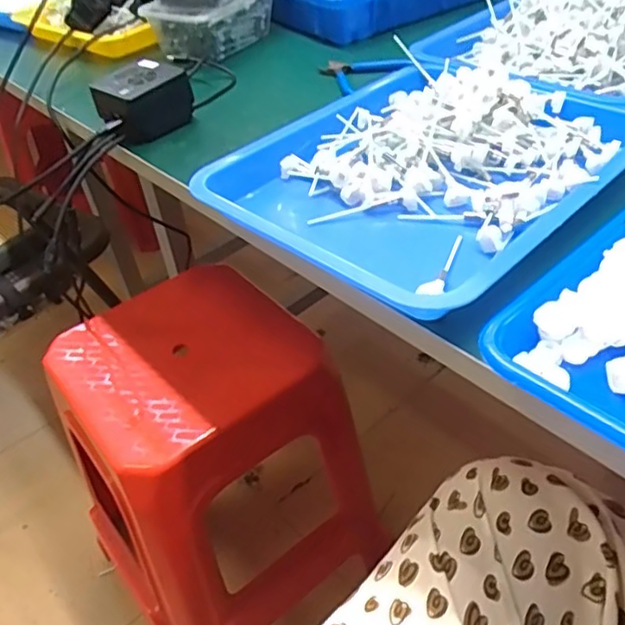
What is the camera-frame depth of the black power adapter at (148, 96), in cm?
65.8
